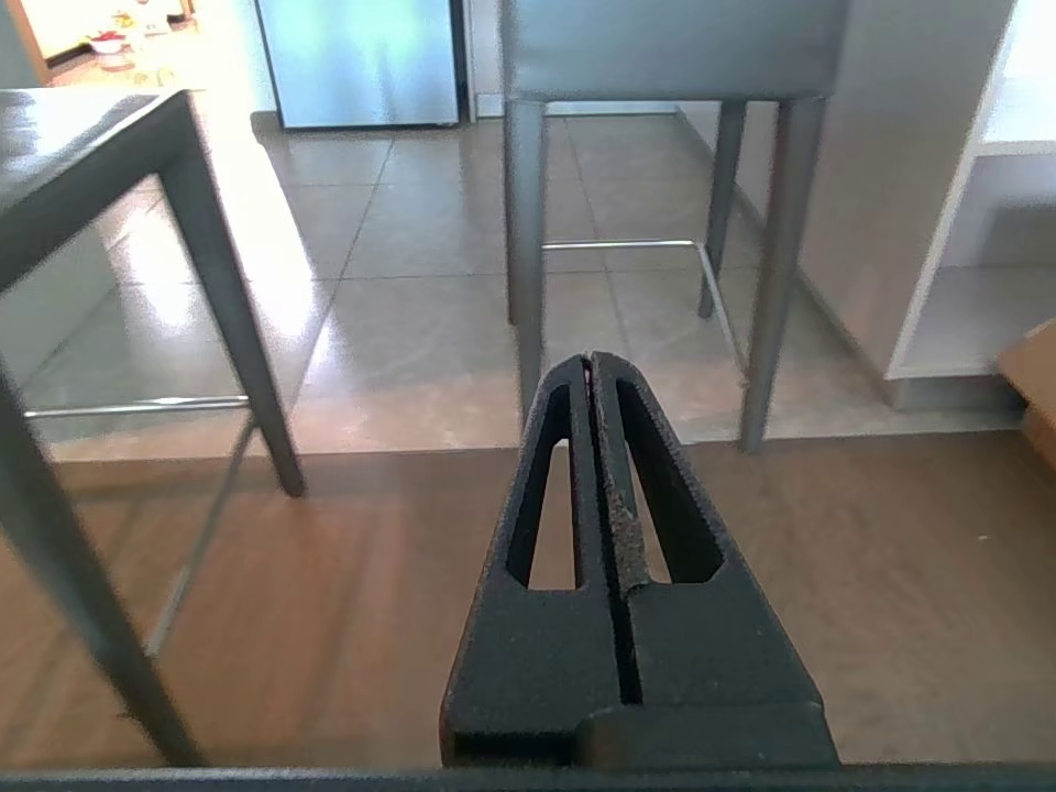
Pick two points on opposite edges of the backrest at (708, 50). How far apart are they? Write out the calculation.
Physical size ≈ 38.1 cm
Edge pixels: (503, 50), (839, 50)
Apparent size = 839 − 503 = 336 px
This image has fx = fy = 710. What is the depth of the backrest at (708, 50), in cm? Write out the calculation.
Distance from the camera = focal length × physical size / apparent size = 710 × 38.1 / 336 = 80.5 cm
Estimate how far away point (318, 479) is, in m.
1.111
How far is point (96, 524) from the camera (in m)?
1.038
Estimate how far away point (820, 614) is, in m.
0.904
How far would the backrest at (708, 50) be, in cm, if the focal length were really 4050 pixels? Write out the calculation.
Distance from the camera = focal length × physical size / apparent size = 4050 × 38.1 / 336 = 459.2 cm
